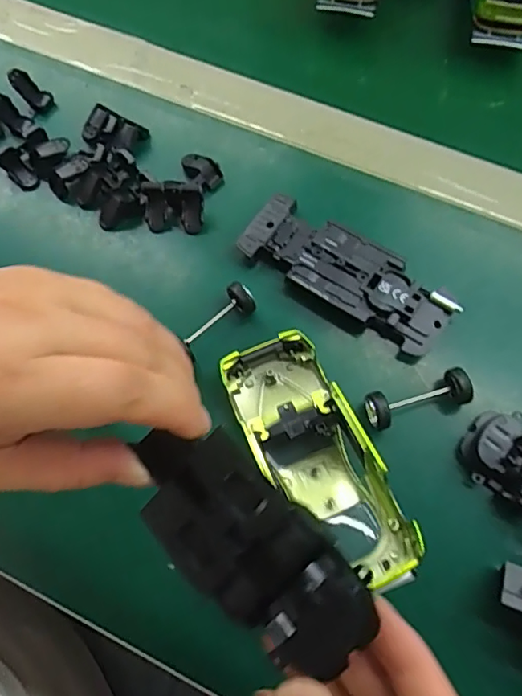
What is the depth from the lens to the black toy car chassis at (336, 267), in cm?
30.8
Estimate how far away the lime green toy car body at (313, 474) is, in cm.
26.5
